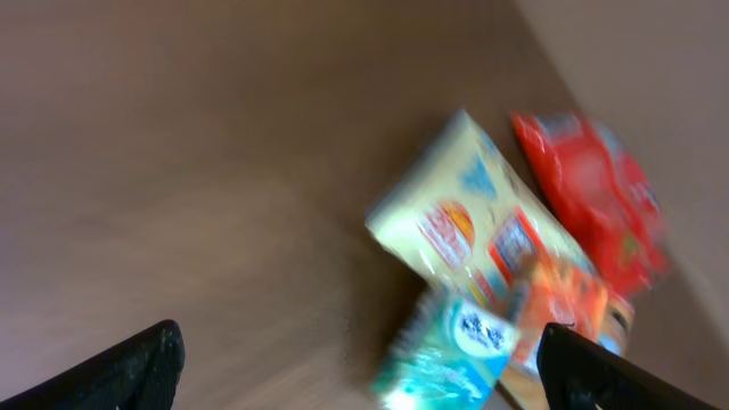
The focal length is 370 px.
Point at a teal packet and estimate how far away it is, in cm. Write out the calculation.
Position in the image: (447, 362)
Opposite edges: (398, 338), (491, 388)
Apparent size = √((491 - 398)² + (388 - 338)²) = 106 px
True size ≈ 5.7 cm
Distance = focal length · true size / apparent size = 370 · 5.7 / 106 = 19.9 cm
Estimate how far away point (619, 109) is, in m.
0.35
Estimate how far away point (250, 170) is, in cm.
22.7
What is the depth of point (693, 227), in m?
0.34
